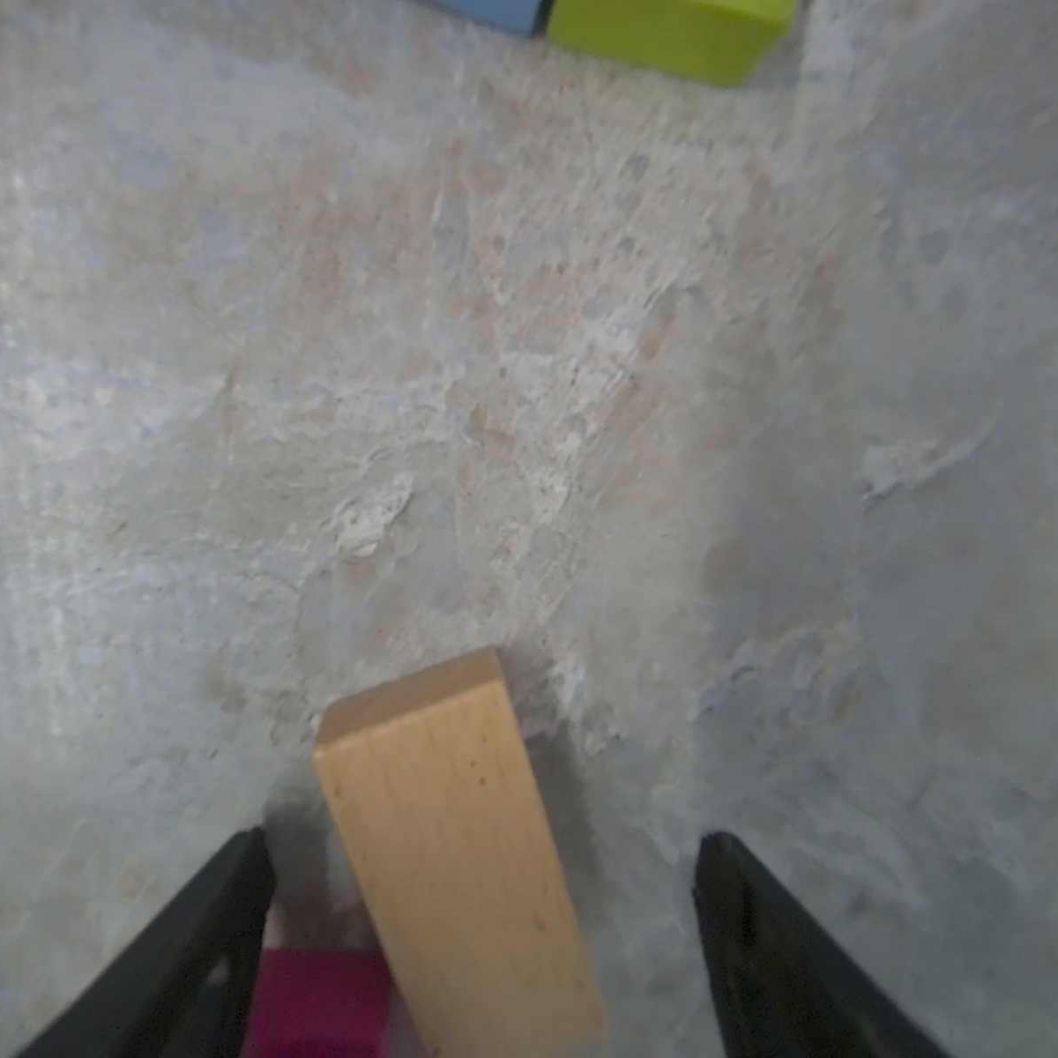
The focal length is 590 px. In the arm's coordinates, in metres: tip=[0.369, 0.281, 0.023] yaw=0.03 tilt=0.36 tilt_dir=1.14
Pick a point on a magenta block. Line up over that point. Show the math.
Magenta block: pixel (317, 1003)
Where the gripper would land: (497, 867)
Gap right in the picture ≈ -0.029 m
Gap up in the picture ≈ -0.020 m
Picture right, in the arm's axes = (cos(yaw), sin(yaw)) = (cos(0.03), sin(0.03)) = (1.000, 0.030)
Picture up, in the arm's axes = (-sin(yaw), cos(yaw)) = (-0.030, 1.000)
Move = gap right × picture right + gap up × picture up = -0.029 × (1.000, 0.030) + (-0.020) × (-0.030, 1.000) = (-0.028, -0.021) m
Goal = tip + move = (0.369, 0.281) + (-0.028, -0.021) = (0.341, 0.260) m
Distance to move = √((-0.028)² + (-0.021)²) = 0.035 m
Lined up before the move (within 0.02 m)? 0.035 ≥ 0.02, so no
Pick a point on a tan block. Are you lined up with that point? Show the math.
Tan block: pixel (453, 843)
Where the gripper would land: (497, 867)
Gap right in the picture ≈ -0.007 m
Gap up in the picture ≈ 0.006 m
Picture right, in the arm's axes = (cos(yaw), sin(yaw)) = (cos(0.03), sin(0.03)) = (1.000, 0.030)
Picture up, in the arm's axes = (-sin(yaw), cos(yaw)) = (-0.030, 1.000)
Move = gap right × picture right + gap up × picture up = -0.007 × (1.000, 0.030) + 0.006 × (-0.030, 1.000) = (-0.007, 0.006) m
Goal = tip + move = (0.369, 0.281) + (-0.007, 0.006) = (0.362, 0.287) m
Distance to move = √((-0.007)² + 0.006²) = 0.009 m
Lined up (within 0.02 m)? 0.009 < 0.02, so yes
